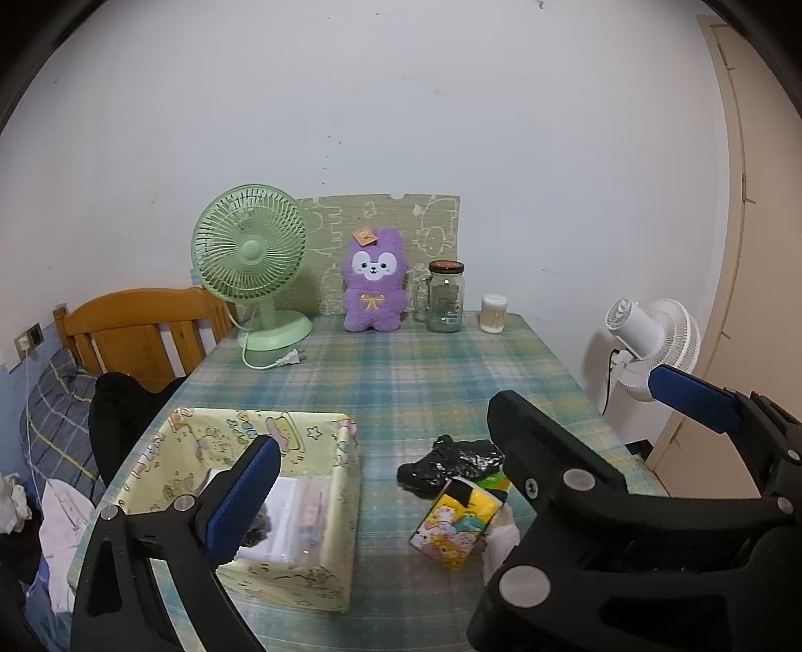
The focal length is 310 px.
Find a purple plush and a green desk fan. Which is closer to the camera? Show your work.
Purple plush: at (374, 270), depth ≈ 60.3 cm
Green desk fan: at (249, 236), depth ≈ 43.7 cm
Comparison: 43.7 < 60.3
Closer to the camera: green desk fan
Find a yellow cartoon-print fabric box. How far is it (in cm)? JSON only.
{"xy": [199, 440], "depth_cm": 27.2}
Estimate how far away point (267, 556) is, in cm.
21.4
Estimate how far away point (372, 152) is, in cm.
55.8
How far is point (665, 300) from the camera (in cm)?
61.0
